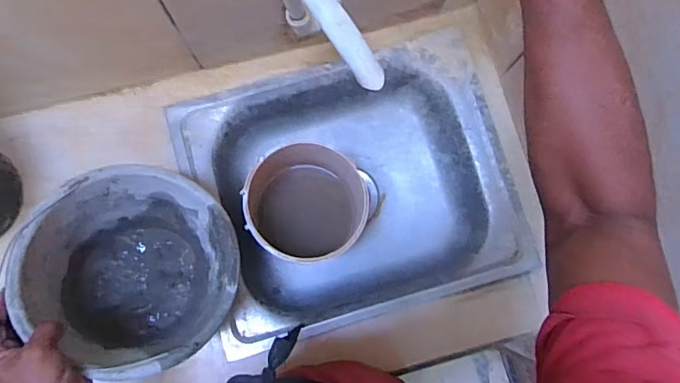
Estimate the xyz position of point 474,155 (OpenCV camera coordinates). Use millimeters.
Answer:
(218, -59, 795)

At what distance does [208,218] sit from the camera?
652 mm

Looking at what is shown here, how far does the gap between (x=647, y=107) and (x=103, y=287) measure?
71.4 centimetres

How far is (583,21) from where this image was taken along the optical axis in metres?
0.356

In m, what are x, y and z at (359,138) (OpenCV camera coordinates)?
(0.036, -0.099, 0.908)

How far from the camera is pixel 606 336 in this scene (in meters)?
0.299

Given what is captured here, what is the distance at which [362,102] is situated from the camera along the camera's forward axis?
89.1cm

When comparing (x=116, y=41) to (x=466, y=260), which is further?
(x=466, y=260)

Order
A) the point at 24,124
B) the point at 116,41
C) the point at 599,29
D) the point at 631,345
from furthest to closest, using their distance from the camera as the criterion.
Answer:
the point at 24,124 > the point at 116,41 > the point at 599,29 > the point at 631,345

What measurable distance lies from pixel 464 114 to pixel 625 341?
0.546 meters

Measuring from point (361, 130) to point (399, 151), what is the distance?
0.264 ft

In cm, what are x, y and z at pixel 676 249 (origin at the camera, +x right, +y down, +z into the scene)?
(33.9, 5.9, 49.5)

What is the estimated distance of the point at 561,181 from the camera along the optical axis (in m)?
0.396

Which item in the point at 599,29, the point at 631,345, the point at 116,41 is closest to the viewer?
the point at 631,345

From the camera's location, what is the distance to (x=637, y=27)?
477mm

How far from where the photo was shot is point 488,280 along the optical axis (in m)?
0.760

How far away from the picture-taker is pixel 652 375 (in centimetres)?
27.0

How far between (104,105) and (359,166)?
436mm

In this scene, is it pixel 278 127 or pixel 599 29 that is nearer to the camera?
pixel 599 29

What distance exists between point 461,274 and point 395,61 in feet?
1.167

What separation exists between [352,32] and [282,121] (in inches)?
19.74

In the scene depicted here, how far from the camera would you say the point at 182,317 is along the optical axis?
2.293 ft

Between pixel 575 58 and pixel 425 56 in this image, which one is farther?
pixel 425 56
